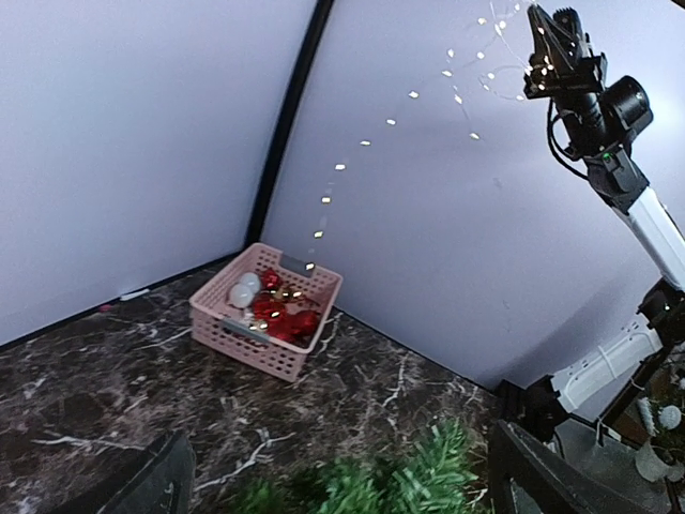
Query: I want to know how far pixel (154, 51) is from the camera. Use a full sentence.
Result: Pixel (154, 51) appears at a camera distance of 46.3 centimeters.
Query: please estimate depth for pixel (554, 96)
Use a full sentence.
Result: Looking through the camera, pixel (554, 96) is about 34.5 centimeters away.
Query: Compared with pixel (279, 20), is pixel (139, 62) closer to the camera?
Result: yes
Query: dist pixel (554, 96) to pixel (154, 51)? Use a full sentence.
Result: The actual distance between pixel (554, 96) and pixel (154, 51) is close to 56.4 centimeters.
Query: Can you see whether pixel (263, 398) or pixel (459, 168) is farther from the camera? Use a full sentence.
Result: Of pixel (263, 398) and pixel (459, 168), the camera is farther from pixel (459, 168).
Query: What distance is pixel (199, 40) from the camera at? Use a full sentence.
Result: The z-distance from the camera to pixel (199, 40) is 52.5 centimeters.
